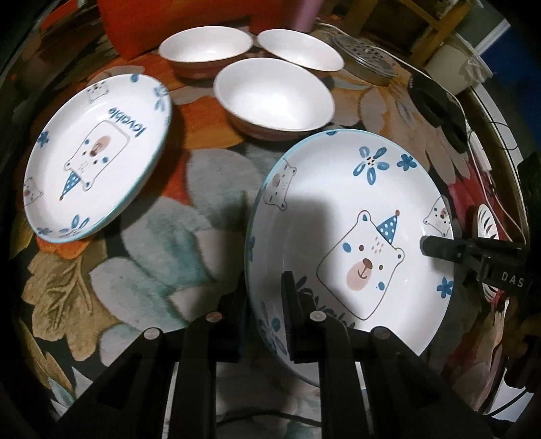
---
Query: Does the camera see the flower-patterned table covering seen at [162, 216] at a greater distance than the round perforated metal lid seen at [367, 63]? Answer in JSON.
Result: {"estimate": false}
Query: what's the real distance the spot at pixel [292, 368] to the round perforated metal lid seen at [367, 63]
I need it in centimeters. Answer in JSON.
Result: {"estimate_cm": 40.9}
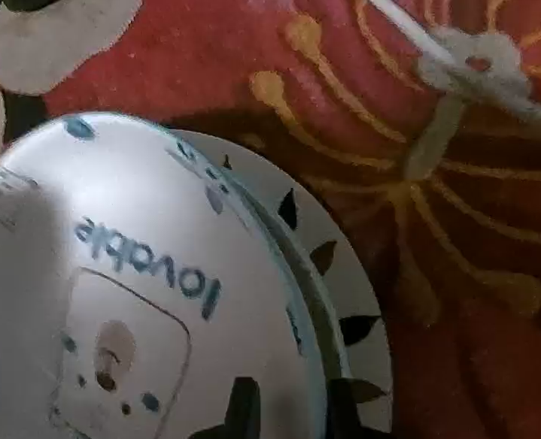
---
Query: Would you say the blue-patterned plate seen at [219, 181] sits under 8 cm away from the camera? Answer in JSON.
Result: {"estimate": false}
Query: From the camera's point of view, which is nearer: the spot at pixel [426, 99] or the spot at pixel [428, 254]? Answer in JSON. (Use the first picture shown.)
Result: {"estimate": "spot at pixel [428, 254]"}
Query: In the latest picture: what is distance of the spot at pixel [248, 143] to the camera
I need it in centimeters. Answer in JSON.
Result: {"estimate_cm": 19.7}
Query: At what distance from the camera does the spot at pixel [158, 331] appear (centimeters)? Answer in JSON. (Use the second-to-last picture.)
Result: {"estimate_cm": 6.6}
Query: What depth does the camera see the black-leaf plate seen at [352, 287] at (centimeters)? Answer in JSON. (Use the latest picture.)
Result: {"estimate_cm": 14.4}
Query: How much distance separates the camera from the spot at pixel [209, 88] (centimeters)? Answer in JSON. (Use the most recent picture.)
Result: {"estimate_cm": 20.8}
